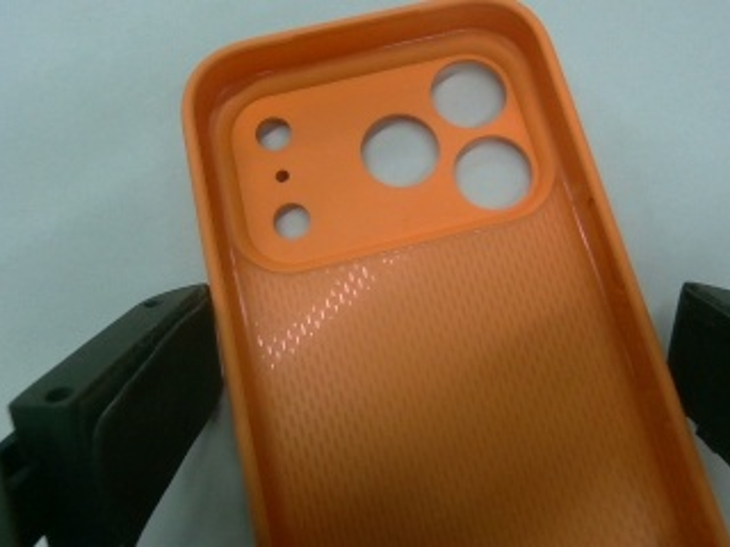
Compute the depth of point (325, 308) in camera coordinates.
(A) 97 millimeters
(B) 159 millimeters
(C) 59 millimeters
A
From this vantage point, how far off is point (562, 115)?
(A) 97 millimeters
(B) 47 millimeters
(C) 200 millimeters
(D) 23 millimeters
A
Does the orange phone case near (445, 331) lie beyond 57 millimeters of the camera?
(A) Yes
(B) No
A
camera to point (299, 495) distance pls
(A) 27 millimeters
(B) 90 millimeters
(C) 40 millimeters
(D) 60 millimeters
B
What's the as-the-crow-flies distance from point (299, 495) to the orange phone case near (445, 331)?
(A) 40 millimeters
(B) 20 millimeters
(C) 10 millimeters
A
